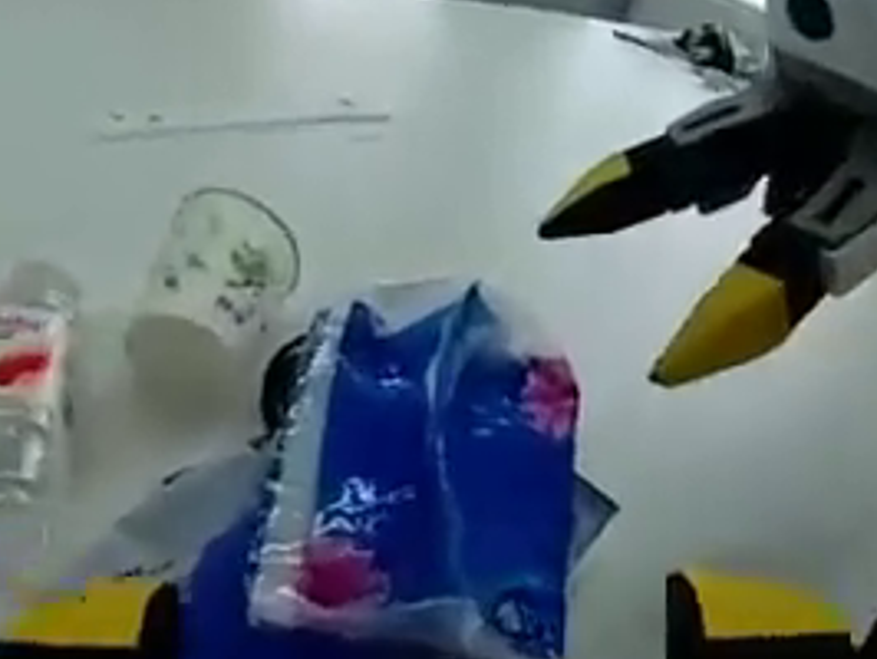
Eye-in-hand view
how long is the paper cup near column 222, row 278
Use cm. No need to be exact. Approximately 10 centimetres
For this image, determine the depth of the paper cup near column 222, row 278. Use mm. Approximately 288 millimetres
